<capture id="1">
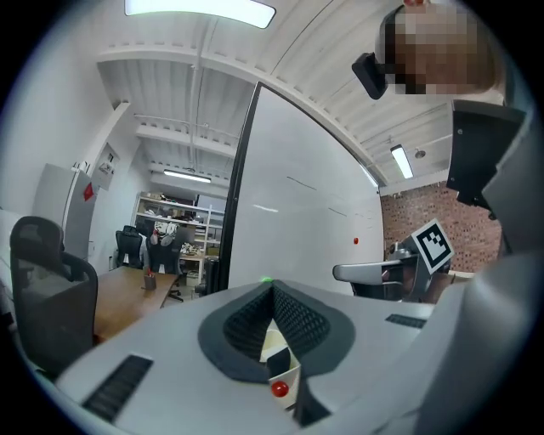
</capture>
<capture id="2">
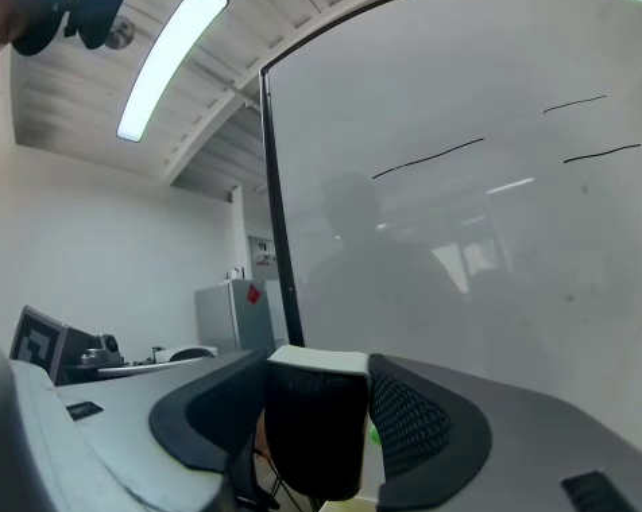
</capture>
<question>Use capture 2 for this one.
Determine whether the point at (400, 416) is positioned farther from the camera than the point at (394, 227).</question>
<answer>no</answer>
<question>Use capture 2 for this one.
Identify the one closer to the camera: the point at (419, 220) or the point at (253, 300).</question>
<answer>the point at (419, 220)</answer>
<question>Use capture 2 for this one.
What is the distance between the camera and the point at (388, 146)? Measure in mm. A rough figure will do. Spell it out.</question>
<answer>two hundred eight millimetres</answer>
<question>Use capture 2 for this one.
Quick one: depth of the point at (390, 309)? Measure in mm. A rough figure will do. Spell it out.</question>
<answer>one hundred ninety-three millimetres</answer>
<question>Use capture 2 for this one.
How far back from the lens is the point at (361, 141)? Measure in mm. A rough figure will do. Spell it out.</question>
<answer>two hundred twenty-five millimetres</answer>
